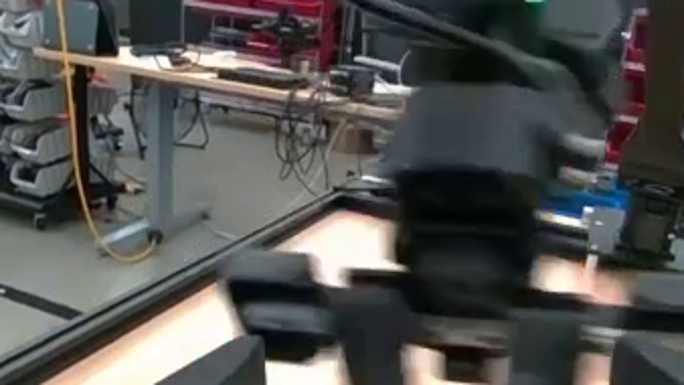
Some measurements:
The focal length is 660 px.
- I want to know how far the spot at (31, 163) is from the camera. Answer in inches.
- approximately 119.3 in
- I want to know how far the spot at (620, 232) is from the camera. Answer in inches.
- approximately 29.0 in
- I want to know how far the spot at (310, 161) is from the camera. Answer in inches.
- approximately 142.6 in
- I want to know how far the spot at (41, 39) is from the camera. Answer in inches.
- approximately 114.8 in
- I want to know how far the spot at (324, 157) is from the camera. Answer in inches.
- approximately 142.5 in
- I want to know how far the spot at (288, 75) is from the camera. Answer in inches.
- approximately 105.4 in
